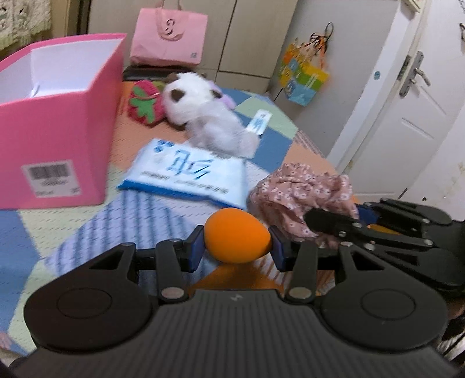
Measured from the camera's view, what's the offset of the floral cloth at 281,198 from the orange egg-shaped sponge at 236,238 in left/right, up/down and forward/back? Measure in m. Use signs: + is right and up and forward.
[0.039, 0.021, 0.044]
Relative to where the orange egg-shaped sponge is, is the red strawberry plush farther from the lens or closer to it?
farther
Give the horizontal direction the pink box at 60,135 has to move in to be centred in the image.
right
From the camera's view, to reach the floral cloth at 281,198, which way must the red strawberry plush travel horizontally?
right
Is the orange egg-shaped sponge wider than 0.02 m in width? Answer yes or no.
Yes
